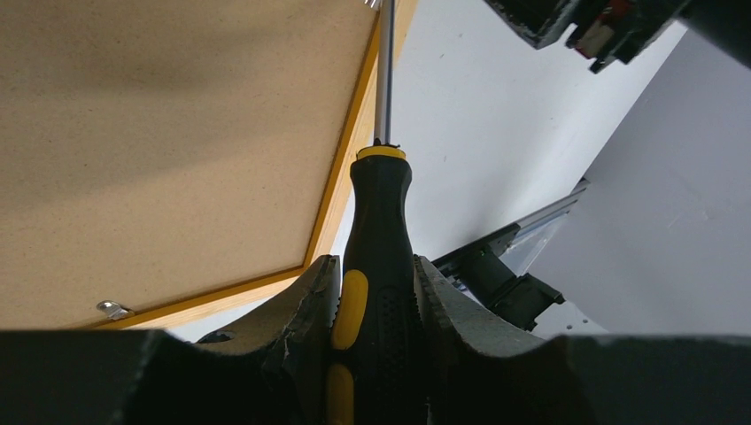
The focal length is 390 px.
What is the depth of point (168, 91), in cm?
15.8
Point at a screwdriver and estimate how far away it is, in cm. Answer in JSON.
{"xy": [374, 376], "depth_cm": 9.7}
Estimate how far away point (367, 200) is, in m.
0.131
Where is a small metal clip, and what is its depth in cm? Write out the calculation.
Location: (116, 312)
Edge pixels: (99, 302), (126, 317)
Size in pixels = √((126 - 99)² + (317 - 302)²) = 31 px
True size ≈ 1.7 cm
Distance = focal length × true size / size in pixels = 390 × 1.7 / 31 = 21.4 cm
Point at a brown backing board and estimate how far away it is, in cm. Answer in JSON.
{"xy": [175, 99], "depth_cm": 16.2}
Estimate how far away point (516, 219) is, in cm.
56.6
